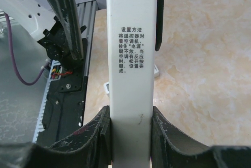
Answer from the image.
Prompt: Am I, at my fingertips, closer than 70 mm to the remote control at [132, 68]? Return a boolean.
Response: true

